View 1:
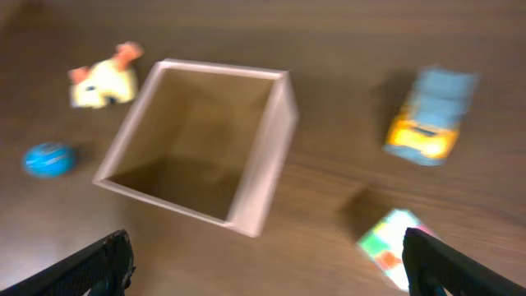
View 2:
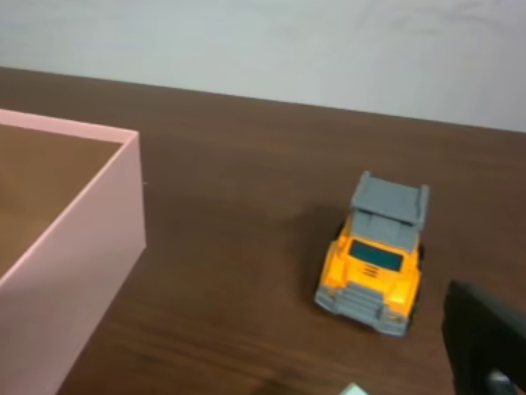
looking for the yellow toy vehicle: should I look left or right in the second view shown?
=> right
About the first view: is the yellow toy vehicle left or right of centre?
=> right
